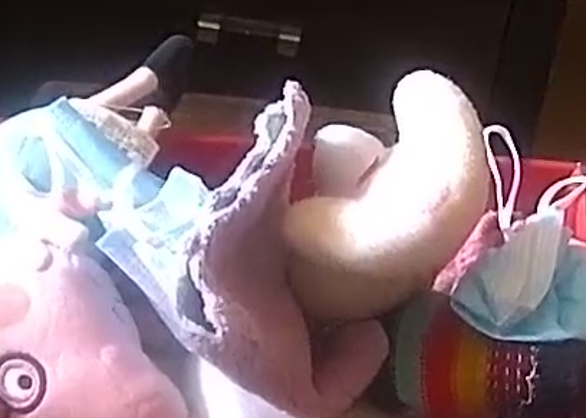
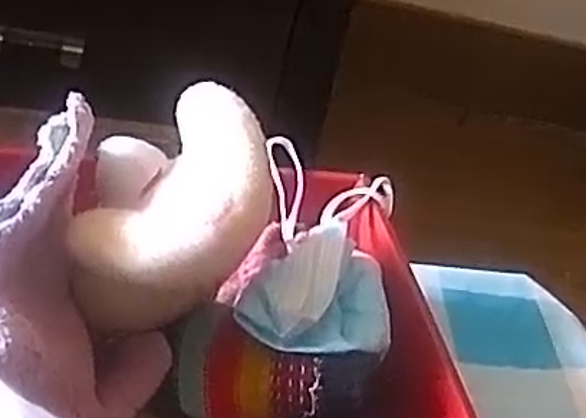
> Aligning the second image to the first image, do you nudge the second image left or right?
right
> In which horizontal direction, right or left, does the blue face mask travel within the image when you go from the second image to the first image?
right
